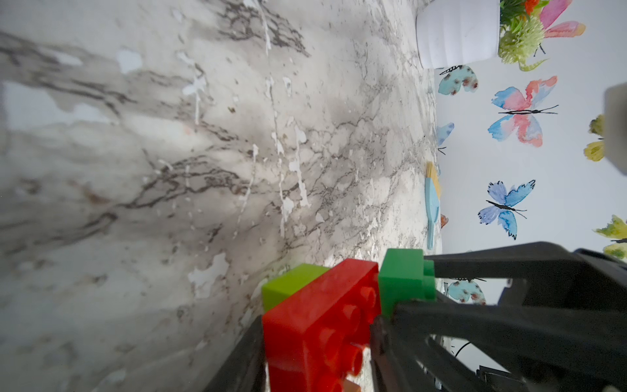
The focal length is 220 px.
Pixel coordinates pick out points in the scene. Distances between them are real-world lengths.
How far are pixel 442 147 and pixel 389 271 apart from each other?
648 mm

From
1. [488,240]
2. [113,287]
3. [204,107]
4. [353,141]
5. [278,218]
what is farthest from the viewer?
[488,240]

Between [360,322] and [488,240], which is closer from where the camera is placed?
[360,322]

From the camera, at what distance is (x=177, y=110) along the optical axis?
7.0cm

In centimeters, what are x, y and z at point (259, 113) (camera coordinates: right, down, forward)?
(-2.5, -3.5, 9.7)

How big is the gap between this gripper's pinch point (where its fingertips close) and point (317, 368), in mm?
24

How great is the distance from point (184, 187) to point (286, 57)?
0.264 ft

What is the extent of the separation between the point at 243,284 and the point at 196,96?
6.7 cm

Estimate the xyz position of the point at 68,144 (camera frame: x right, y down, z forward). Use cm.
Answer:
(-5.8, -1.2, 5.2)

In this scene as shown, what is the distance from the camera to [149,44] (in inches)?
2.55

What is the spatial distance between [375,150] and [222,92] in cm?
15.2

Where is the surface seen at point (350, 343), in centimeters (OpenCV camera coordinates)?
(1.3, 5.1, 8.4)

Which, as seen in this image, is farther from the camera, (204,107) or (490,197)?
(490,197)

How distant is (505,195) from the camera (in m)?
0.570

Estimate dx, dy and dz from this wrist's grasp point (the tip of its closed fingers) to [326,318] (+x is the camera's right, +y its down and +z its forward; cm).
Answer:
(0.4, -1.3, -2.1)

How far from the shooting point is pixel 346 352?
0.080 meters

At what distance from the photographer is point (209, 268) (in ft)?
0.253

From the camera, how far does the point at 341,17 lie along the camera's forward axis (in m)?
0.158

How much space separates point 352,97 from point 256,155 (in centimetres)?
10.7

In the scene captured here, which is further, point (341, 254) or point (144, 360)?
point (341, 254)

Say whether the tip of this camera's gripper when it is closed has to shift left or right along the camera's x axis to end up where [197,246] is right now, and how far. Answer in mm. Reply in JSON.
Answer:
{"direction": "left", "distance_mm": 40}

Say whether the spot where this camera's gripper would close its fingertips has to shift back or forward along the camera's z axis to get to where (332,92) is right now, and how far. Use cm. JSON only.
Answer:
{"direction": "forward", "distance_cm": 5.1}

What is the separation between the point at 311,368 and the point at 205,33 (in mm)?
112

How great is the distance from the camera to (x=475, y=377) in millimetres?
93

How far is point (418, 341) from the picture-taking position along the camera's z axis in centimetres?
9.2

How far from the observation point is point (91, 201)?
55mm

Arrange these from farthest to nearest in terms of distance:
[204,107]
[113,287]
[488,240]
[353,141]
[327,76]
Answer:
[488,240] → [353,141] → [327,76] → [204,107] → [113,287]
